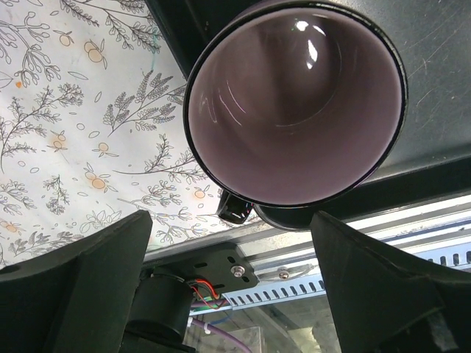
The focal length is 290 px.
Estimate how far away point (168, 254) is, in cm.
31.3
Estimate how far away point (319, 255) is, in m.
0.14
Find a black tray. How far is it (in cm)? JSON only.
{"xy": [427, 165], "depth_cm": 21.8}
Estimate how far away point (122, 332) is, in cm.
11.3
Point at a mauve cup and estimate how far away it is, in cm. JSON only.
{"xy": [296, 95], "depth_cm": 19.2}
